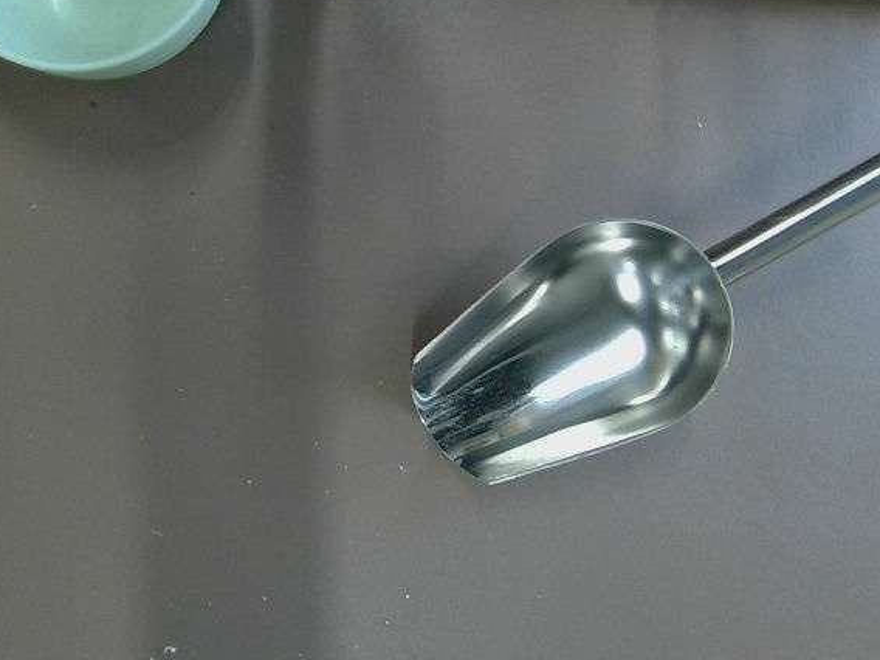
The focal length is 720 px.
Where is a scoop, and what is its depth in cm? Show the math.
Position in the image: (581, 349)
Edge pixels: (640, 220), (702, 400)
Apparent size = √((702 − 640)² + (400 − 220)²) = 190 px
Actual size ≈ 8.5 cm
Distance = focal length × actual size / apparent size = 720 × 8.5 / 190 = 32.2 cm
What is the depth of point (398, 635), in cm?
35.1
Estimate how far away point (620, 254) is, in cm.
32.2
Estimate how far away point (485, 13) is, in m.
0.356
